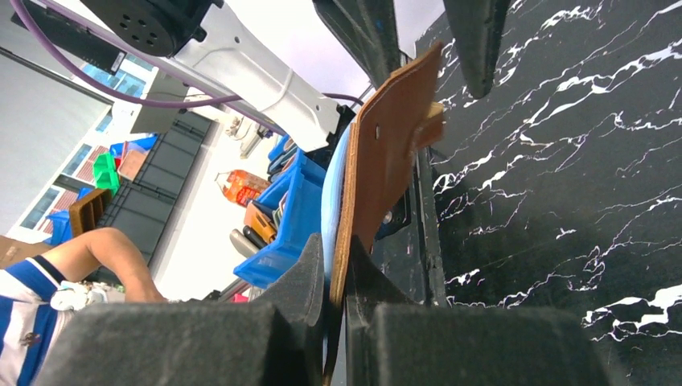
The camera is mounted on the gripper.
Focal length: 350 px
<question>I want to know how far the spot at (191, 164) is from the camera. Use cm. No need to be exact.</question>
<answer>Around 252 centimetres.</answer>
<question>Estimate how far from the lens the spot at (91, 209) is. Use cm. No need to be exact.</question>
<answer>Maybe 196 centimetres.</answer>
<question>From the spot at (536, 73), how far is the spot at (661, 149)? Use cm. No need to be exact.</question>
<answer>My estimate is 17 centimetres.</answer>
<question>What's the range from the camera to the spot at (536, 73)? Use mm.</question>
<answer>Depth: 388 millimetres.</answer>
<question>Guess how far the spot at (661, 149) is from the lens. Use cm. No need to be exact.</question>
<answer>The spot at (661, 149) sits about 26 centimetres away.</answer>
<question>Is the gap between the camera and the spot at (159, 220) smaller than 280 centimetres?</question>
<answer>Yes.</answer>
